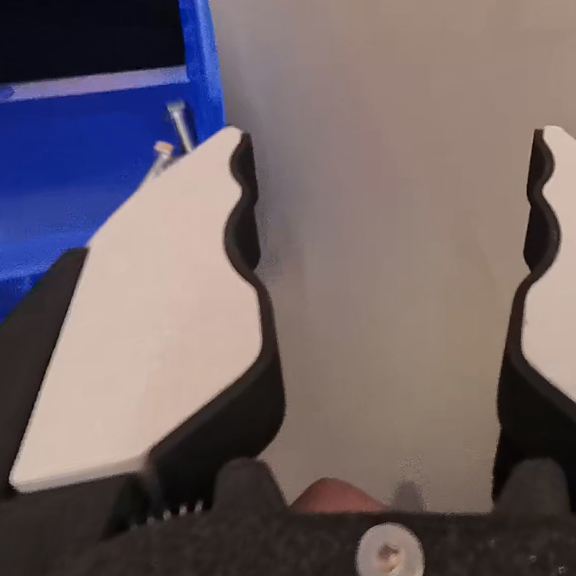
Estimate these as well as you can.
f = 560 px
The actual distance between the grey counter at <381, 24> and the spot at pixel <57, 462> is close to 33 centimeters.
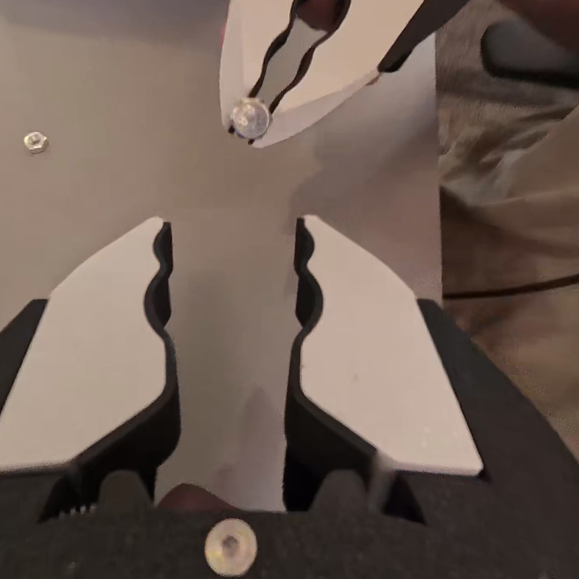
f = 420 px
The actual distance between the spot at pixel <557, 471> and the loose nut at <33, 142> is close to 32 centimeters.
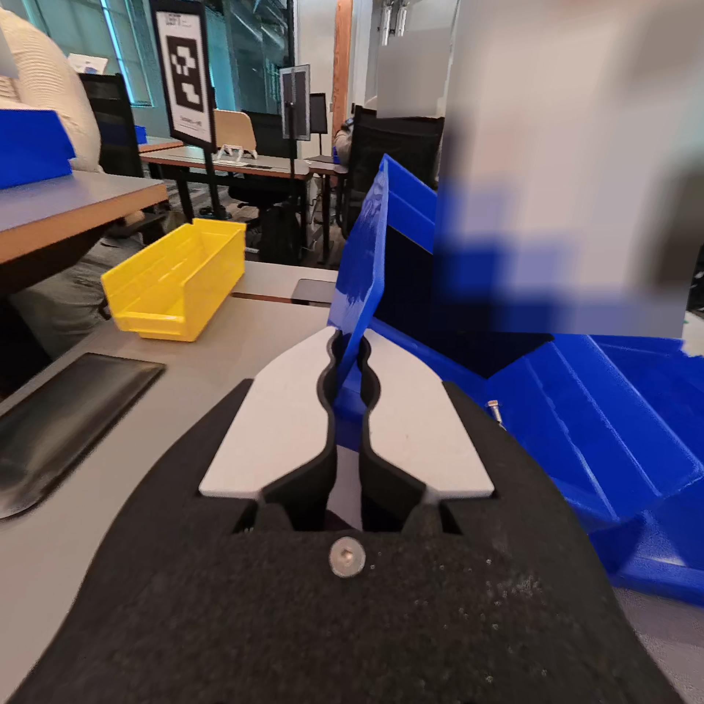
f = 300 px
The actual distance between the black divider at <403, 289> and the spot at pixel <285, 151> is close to 301 centimeters.
